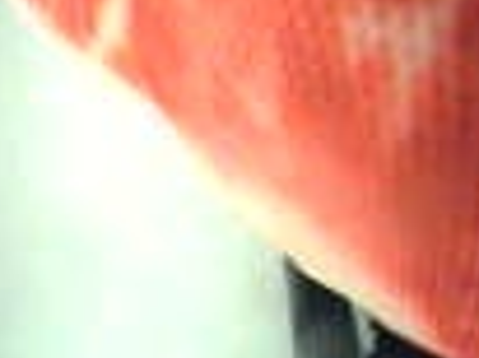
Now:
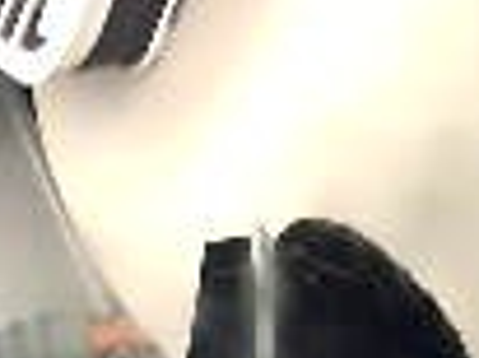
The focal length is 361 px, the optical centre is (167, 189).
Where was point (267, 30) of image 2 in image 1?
out of view
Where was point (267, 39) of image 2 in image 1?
out of view
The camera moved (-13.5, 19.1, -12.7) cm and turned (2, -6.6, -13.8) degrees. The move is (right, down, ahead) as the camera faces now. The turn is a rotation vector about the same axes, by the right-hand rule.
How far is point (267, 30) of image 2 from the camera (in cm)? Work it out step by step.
In image 1: out of view, so can't triangulate
Depth by eye ≈ 25.7 cm
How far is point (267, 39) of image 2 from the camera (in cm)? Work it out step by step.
In image 1: out of view, so can't triangulate
Depth by eye ≈ 25.7 cm
